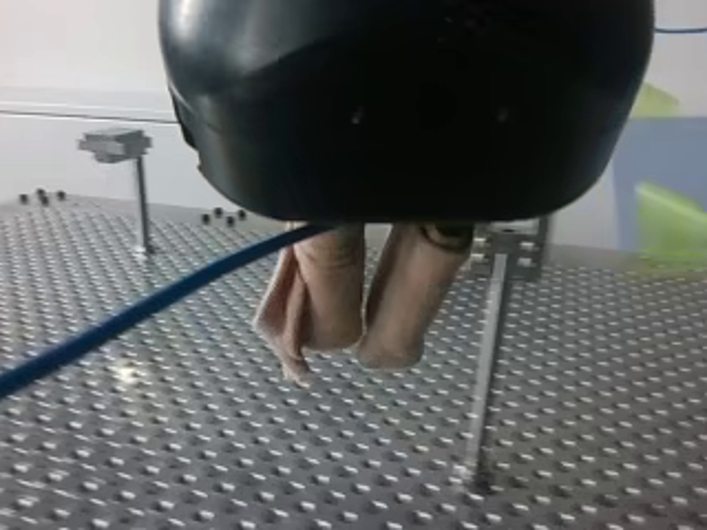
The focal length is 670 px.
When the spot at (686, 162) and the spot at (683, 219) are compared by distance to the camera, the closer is the spot at (683, 219).
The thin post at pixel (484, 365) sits 0.305 meters from the camera.
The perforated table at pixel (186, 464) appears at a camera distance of 0.328 meters.
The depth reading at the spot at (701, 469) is 0.339 meters.
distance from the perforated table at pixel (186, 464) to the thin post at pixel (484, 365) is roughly 0.153 meters
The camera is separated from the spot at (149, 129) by 1.226 meters.
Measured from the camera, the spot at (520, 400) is 0.395 meters away.
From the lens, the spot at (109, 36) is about 1.448 meters away.
